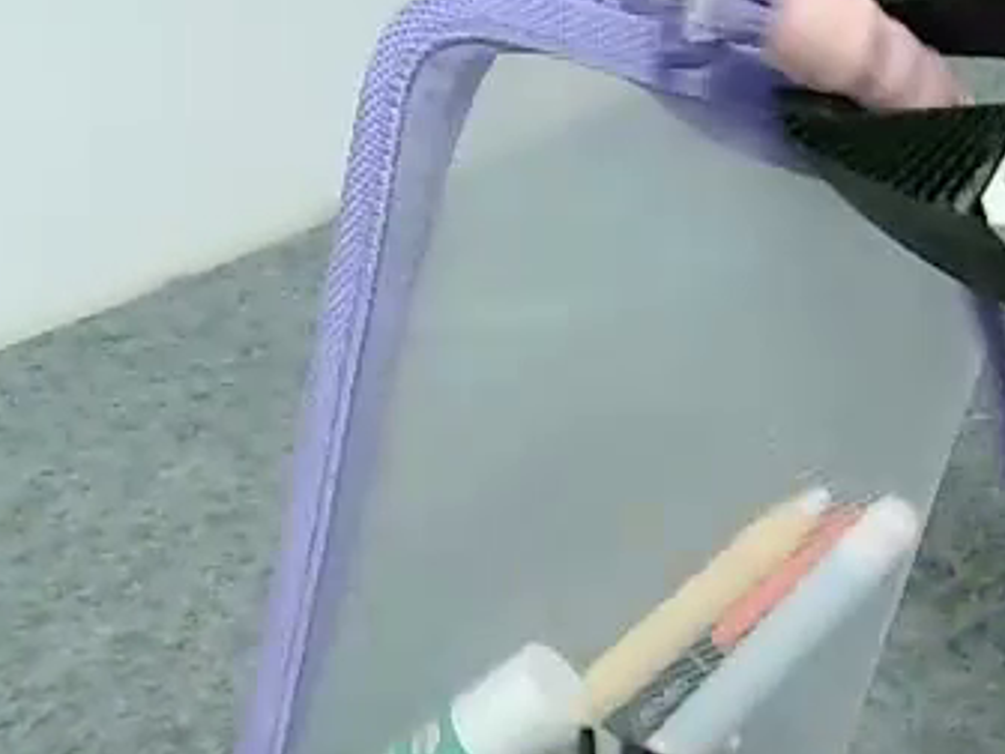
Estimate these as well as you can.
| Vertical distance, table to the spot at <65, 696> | 0.0 in |
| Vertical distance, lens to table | 11.9 in |
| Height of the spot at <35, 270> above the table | 0.9 in |
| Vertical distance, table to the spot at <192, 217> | 0.8 in |
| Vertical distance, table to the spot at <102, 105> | 2.8 in |
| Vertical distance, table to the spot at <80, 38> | 3.7 in |
